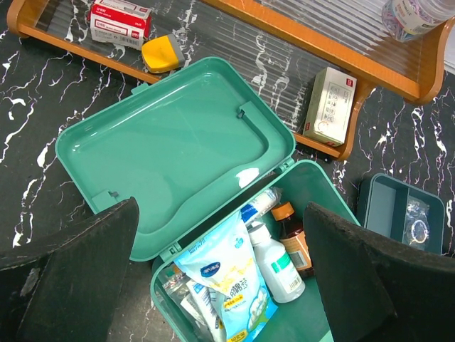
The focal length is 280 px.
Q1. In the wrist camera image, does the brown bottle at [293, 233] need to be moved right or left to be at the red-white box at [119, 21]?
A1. left

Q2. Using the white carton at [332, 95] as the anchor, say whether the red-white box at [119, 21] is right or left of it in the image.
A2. left

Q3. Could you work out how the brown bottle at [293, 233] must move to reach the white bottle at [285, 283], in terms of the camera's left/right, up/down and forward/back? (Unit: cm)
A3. 1.5 centimeters to the left; 5.8 centimeters down; 2.2 centimeters back

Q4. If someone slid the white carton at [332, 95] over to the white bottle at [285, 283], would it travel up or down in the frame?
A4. down

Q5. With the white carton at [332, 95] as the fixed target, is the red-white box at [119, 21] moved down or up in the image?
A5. down

